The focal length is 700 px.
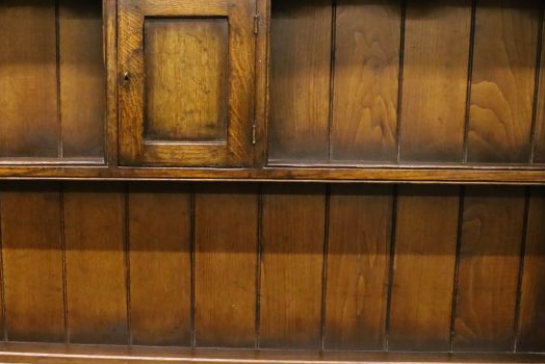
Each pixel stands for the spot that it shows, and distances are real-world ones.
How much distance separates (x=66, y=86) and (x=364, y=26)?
0.61 m

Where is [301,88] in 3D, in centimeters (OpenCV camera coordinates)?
(5, -18, 142)

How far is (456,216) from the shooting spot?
1.49m

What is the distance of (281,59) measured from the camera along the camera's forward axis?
1.41m

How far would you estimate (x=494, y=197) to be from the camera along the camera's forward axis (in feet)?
4.88

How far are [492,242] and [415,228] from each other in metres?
0.16

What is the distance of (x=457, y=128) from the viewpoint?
1.45m

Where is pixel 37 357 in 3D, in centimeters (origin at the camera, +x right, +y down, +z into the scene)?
(-49, 36, 139)

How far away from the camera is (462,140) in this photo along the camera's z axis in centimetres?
146

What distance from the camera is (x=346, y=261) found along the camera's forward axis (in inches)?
58.5

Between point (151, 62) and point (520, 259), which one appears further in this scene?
point (520, 259)

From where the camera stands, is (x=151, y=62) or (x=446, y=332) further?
(x=446, y=332)

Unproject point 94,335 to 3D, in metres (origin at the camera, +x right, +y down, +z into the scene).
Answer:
(-0.39, 0.34, 1.49)

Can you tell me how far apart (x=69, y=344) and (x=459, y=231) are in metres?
0.87

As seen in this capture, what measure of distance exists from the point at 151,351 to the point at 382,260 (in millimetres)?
526

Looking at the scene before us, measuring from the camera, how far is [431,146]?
145 cm

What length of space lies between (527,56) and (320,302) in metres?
0.64

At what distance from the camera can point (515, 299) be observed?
1.51 metres

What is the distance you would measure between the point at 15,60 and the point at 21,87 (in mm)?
55

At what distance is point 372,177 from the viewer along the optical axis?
1.32 metres
